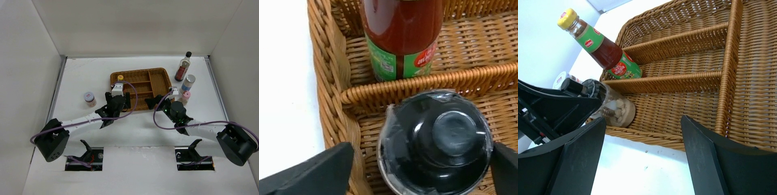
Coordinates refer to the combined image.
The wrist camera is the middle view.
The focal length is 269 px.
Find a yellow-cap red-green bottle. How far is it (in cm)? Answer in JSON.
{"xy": [403, 12], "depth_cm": 14.3}
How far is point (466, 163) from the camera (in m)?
0.12
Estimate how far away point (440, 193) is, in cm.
13.1
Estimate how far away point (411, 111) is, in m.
0.13
